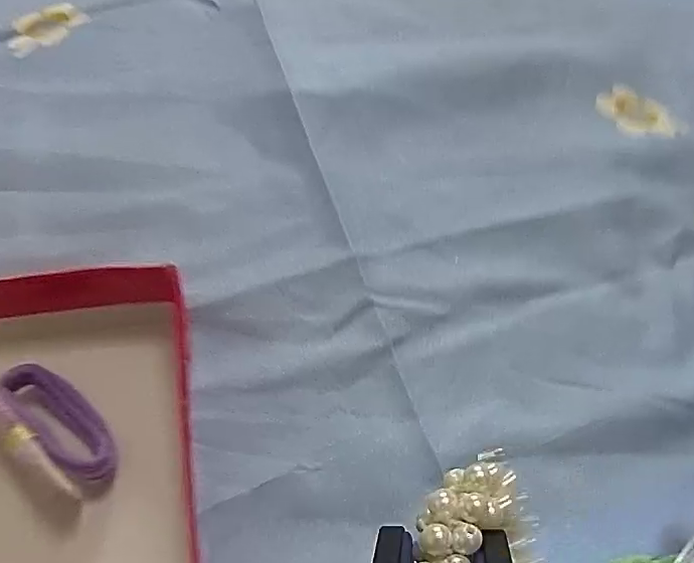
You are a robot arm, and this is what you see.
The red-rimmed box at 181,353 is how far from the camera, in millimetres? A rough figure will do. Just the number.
173
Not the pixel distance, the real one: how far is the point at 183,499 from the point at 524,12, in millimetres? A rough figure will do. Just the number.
329
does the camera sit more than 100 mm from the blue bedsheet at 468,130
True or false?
True
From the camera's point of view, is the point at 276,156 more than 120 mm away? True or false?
True
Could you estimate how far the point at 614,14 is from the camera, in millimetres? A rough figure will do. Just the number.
371
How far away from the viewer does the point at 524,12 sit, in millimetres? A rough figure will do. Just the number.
348
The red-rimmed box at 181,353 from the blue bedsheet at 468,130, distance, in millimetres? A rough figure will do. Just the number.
169
